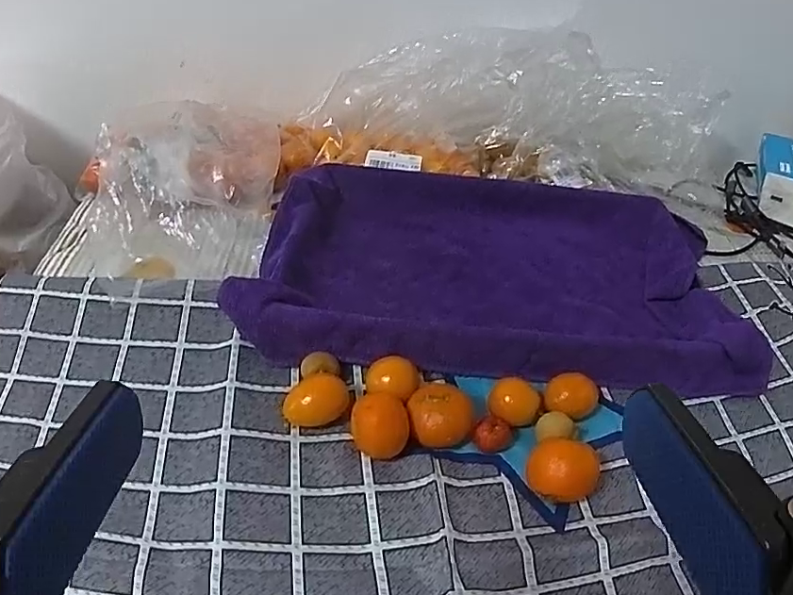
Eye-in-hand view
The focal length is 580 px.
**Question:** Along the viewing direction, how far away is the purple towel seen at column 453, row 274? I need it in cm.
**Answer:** 47 centimeters

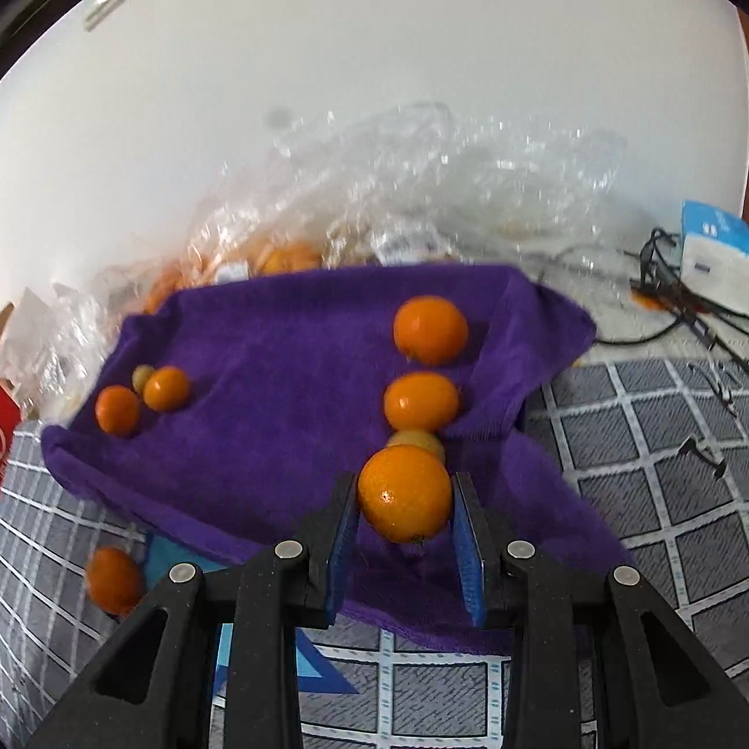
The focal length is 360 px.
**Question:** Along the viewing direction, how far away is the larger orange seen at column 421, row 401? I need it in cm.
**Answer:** 16 centimeters

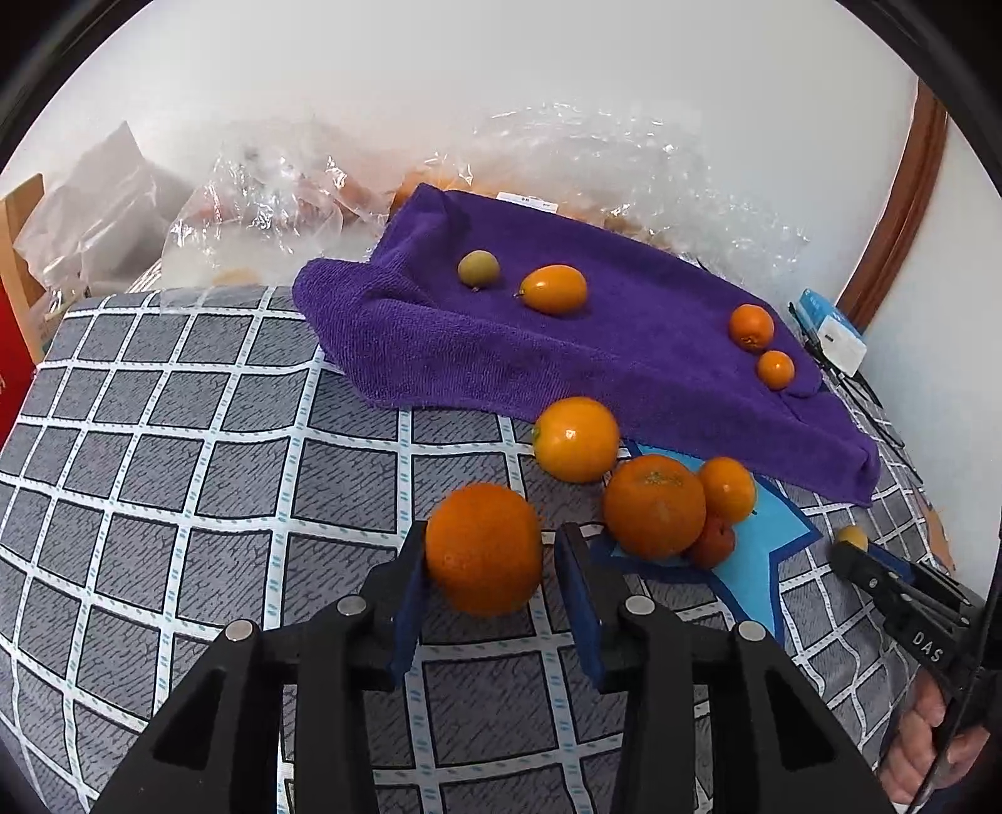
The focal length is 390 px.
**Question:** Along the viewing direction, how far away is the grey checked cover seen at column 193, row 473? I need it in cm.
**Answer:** 11 centimeters

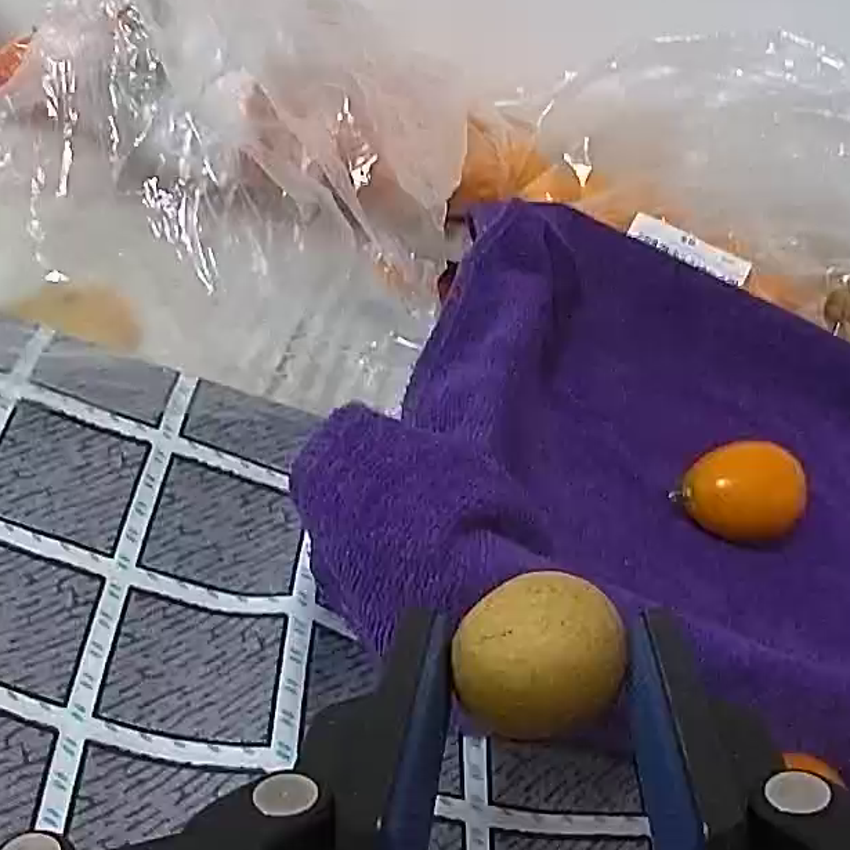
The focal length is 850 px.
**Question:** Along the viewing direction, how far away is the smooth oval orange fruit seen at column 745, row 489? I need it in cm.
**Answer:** 25 centimeters

